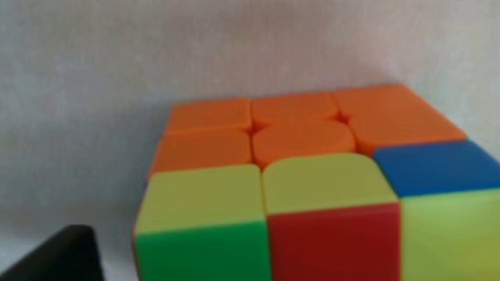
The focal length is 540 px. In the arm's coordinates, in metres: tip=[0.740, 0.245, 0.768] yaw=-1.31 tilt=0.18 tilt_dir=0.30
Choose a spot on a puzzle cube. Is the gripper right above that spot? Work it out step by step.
Puzzle cube: at (323, 231)
Spot straight below the gripper: (298, 259)
Error right in the picture: about 0.003 m
Error up in the picture: about 0.022 m
Picture right, in the arm's axes = (cos(yaw), sin(yaw)) = (cos(-1.31), sin(-1.31)) = (0.258, -0.966)
Picture up, in the arm's axes = (-sin(yaw), cos(yaw)) = (0.966, 0.258)
Move = error right * picture right + error up * picture up = 0.003 * (0.258, -0.966) + 0.022 * (0.966, 0.258) = (0.022, 0.003) m
New position = tip + move = (0.740, 0.245) + (0.022, 0.003) = (0.762, 0.248) m
Distance to move = sqrt(0.022^2 + 0.003^2) = 0.022 m
Lined up (within 0.02 m)? 0.022 >= 0.02, so no
